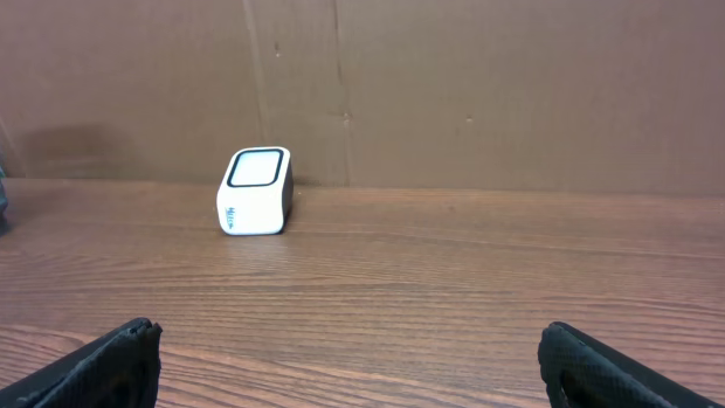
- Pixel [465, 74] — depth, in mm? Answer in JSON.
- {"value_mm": 545}
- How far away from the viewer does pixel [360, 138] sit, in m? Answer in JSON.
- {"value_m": 0.620}
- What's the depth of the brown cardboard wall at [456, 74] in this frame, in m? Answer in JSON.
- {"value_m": 0.548}
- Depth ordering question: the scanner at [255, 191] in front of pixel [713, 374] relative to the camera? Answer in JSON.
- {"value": false}
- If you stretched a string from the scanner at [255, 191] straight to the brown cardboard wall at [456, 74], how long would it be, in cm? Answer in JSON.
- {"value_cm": 33.0}
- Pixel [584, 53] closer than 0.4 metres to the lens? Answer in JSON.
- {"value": false}
